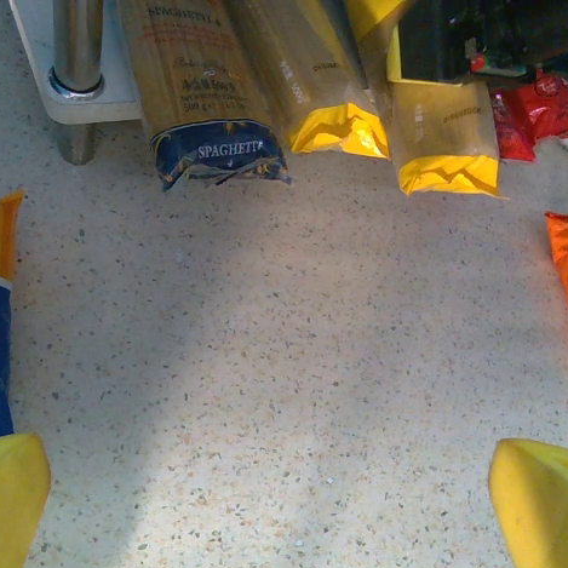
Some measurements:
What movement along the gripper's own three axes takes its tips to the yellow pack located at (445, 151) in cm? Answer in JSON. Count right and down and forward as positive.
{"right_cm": 11.3, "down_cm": -1.5, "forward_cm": 24.3}
